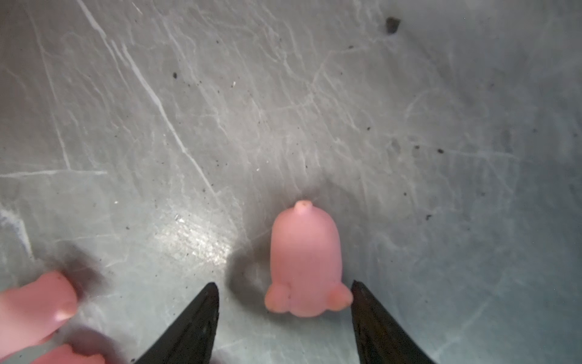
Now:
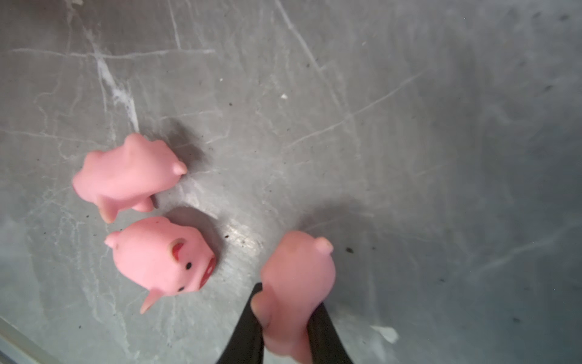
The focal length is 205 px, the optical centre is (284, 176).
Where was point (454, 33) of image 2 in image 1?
[343, 162]
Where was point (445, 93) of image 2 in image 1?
[337, 220]
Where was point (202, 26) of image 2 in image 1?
[92, 146]
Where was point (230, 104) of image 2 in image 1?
[127, 227]
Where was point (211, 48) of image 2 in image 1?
[103, 169]
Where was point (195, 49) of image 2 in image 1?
[86, 170]
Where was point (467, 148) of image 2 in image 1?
[359, 272]
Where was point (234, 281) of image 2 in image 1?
out of view
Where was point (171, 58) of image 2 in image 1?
[61, 179]
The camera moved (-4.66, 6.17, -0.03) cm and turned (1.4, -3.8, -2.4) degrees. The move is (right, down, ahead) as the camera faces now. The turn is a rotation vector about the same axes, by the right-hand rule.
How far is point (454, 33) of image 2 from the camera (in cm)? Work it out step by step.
In image 1: (343, 162)
Lens distortion: small, but non-square pixels can throw off triangulation
Depth ≈ 9.8 cm
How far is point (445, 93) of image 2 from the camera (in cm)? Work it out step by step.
In image 1: (337, 220)
Lens distortion: small
With the camera's turn undone = (337, 220) rotated by (-1.4, 3.8, 2.4) degrees = (350, 229)
Disparity in y = 229 − 93 = 136 px
Pixels from centre = 229 − 176 = 53 px
Depth = (focal length × move down − pixels from centre × move ahead) ÷ disparity = (205 × 6.17 − 53 × (-0.03)) ÷ 136 = (1264.85 − (-1.59)) ÷ 136 = 1266.44 ÷ 136 = 9.3 cm
